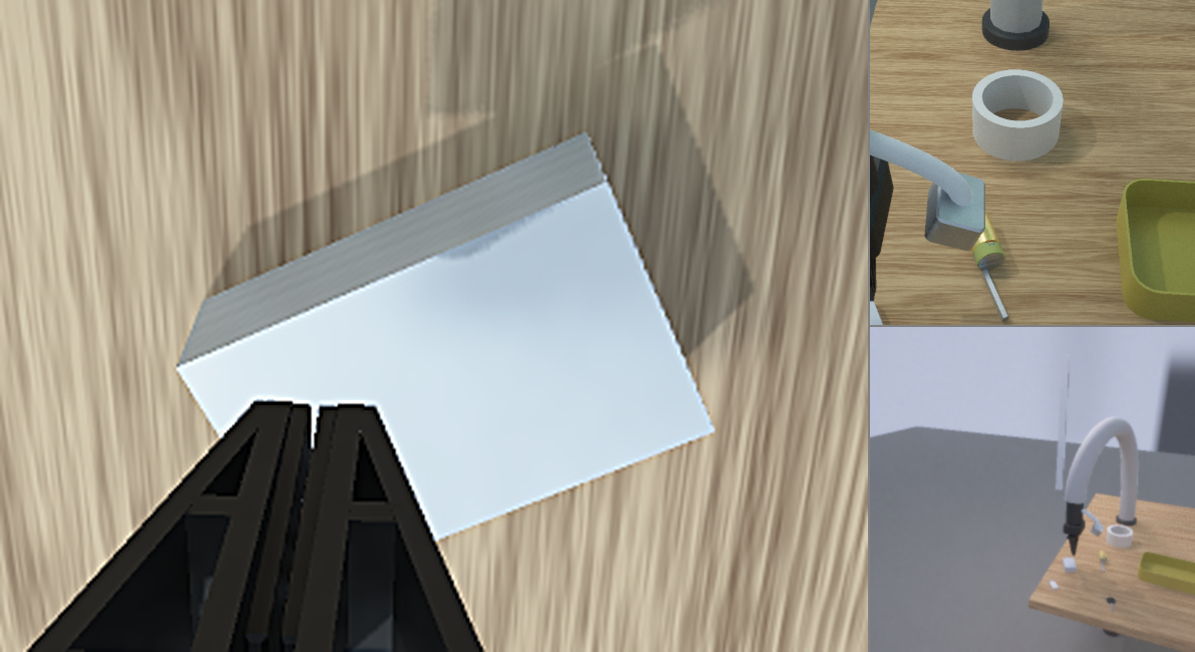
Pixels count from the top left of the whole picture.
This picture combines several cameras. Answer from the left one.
Measured from the camera, the closer of the block near <470, 339> and pixel <85, 407> is the block near <470, 339>.
The nearer to the camera, of pixel <154, 447> and pixel <409, 101>, is pixel <409, 101>.
Seen from the camera, pixel <365, 191> lies at a depth of 6.1 in.
Pixel <504, 297> appears at a camera distance of 5.6 in.
